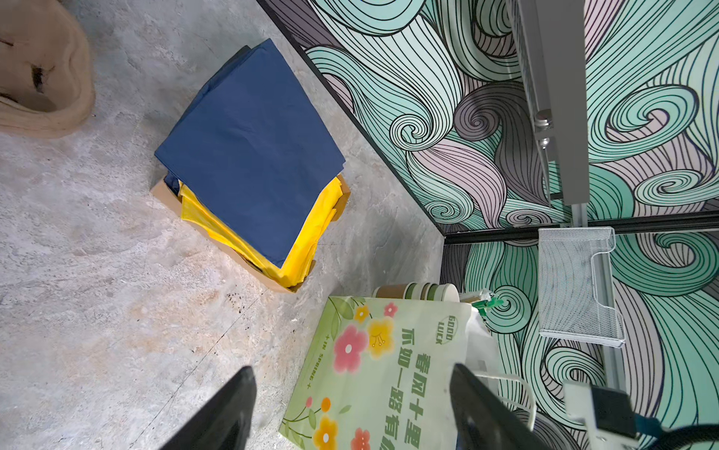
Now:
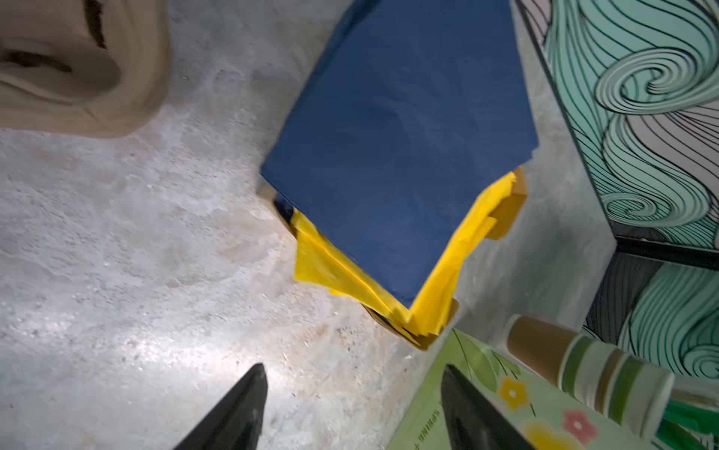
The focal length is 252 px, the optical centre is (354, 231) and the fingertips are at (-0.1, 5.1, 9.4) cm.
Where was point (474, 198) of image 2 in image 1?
[317, 195]
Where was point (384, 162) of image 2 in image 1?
[241, 164]
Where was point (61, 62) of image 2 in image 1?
[12, 97]
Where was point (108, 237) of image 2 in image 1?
[23, 215]
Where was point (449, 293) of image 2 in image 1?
[310, 257]
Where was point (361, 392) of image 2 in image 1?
[256, 350]
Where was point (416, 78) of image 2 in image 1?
[255, 120]
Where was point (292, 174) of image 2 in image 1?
[175, 159]
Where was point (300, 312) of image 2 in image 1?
[193, 280]
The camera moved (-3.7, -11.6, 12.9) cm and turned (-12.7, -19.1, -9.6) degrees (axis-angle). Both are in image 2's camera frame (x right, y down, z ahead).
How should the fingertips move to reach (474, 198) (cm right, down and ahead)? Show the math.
Same point in image 1: (317, 195)
Lens distortion: small
With the camera's turn undone = (317, 195) rotated by (12.7, 19.1, 9.6) degrees = (414, 135)
Parallax in y = 135 - 198 = -63 px
Pixels from centre = 135 - 231 = -96 px
Depth = (focal length * move down - pixels from centre * move ahead) / parallax = (252 * (-11.6) - (-96) * 12.9) / (-63) = (-2923.2 - (-1238.4)) / (-63) = -1684.8 / (-63) = 26.7 cm
Right of the camera ≈ 12.8 cm
Down from the camera ≈ -3.3 cm
Offset = (right, down, depth) - fingertips = (12.8, -3.3, 26.7) - (-0.1, 5.1, 9.4) = (12.9, -8.4, 17.3) cm
Between the fingers? no
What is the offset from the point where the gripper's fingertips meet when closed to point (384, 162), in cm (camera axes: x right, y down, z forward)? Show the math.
Same point in image 1: (241, 164)
Lens distortion: small
With the camera's turn undone = (241, 164) rotated by (12.7, 19.1, 9.6) degrees = (343, 96)
Parallax in y = 96 - 162 = -66 px
Pixels from centre = 96 - 231 = -135 px
Depth = (focal length * move down - pixels from centre * move ahead) / parallax = (252 * (-11.6) - (-135) * 12.9) / (-66) = (-2923.2 - (-1741.5)) / (-66) = -1181.7 / (-66) = 17.9 cm
Right of the camera ≈ 2.1 cm
Down from the camera ≈ -4.6 cm
Offset = (right, down, depth) - fingertips = (2.1, -4.6, 17.9) - (-0.1, 5.1, 9.4) = (2.2, -9.7, 8.5) cm
Between the fingers? no
